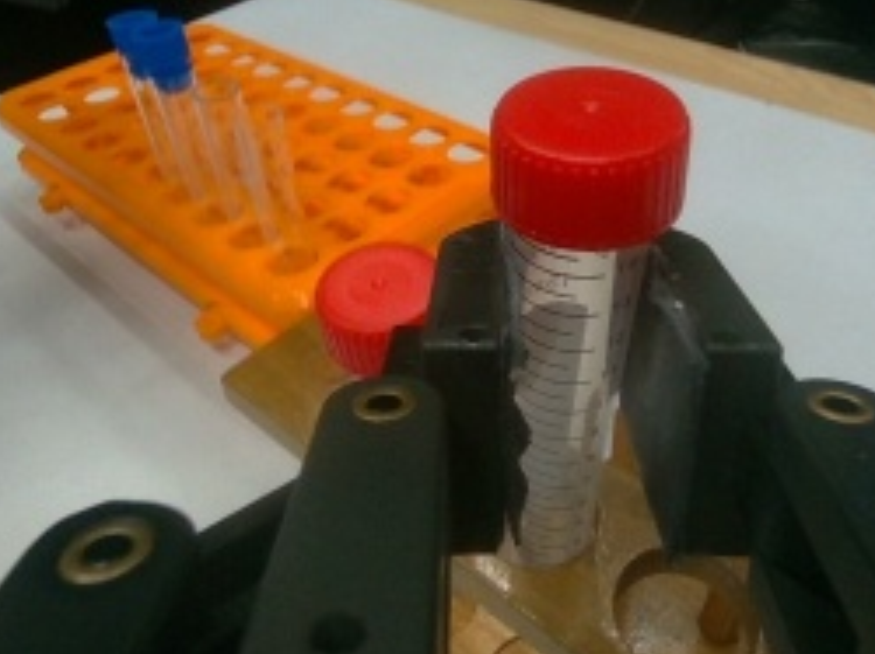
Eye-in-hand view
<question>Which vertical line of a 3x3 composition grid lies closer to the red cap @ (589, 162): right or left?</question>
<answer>right</answer>
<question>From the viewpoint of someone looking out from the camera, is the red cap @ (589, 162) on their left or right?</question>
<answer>right</answer>
